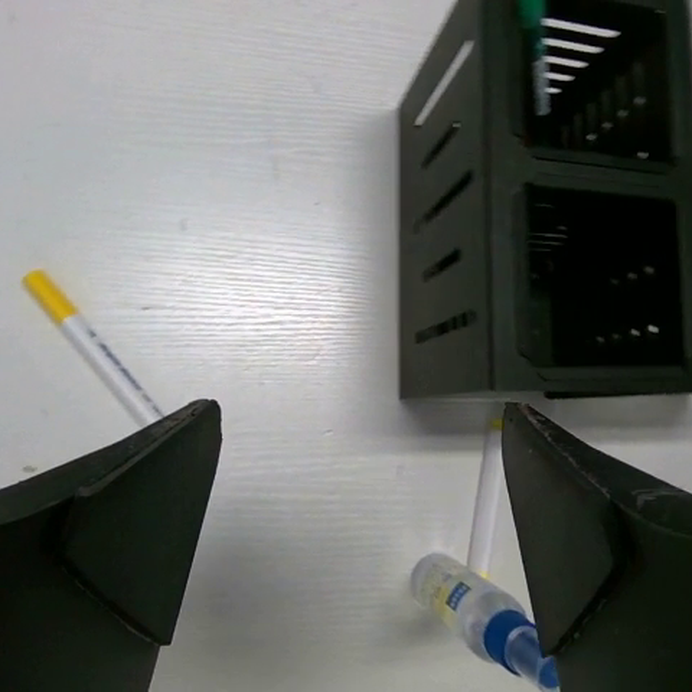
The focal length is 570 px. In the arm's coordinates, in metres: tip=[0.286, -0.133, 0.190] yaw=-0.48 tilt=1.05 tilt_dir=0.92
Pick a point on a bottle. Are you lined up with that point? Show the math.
Bottle: pixel (483, 616)
Spot straight below the gripper: (278, 423)
Offset right in the picture ≈ 0.084 m
Offset up in the picture ≈ -0.087 m
Picture right, in the arm's axes = (cos(yaw), sin(yaw)) = (cos(-0.48), sin(-0.48)) = (0.887, -0.462)
Picture up, in the arm's axes = (-sin(yaw), cos(yaw)) = (0.462, 0.887)
Move = offset right × picture right + offset up × picture up = 0.084 × (0.887, -0.462) + (-0.087) × (0.462, 0.887) = (0.034, -0.116) m
Target = tip + move = (0.286, -0.133) + (0.034, -0.116) = (0.320, -0.249) m
Distance to move = √(0.034² + (-0.116)²) = 0.121 m
Lined up (within 0.02 m)? 0.121 ≥ 0.02, so no
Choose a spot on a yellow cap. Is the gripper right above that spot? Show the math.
Yellow cap: pixel (38, 284)
Spot straight below the gripper: (278, 423)
Offset right in the picture ≈ -0.128 m
Offset up in the picture ≈ 0.071 m
Picture right, in the arm's axes = (cos(yaw), sin(yaw)) = (cos(-0.48), sin(-0.48)) = (0.887, -0.462)
Picture up, in the arm's axes = (-sin(yaw), cos(yaw)) = (0.462, 0.887)
Move = offset right × picture right + offset up × picture up = -0.128 × (0.887, -0.462) + 0.071 × (0.462, 0.887) = (-0.081, 0.122) m
Target = tip + move = (0.286, -0.133) + (-0.081, 0.122) = (0.205, -0.011) m
Distance to move = √((-0.081)² + 0.122²) = 0.146 m
Lined up (within 0.02 m)? 0.146 ≥ 0.02, so no
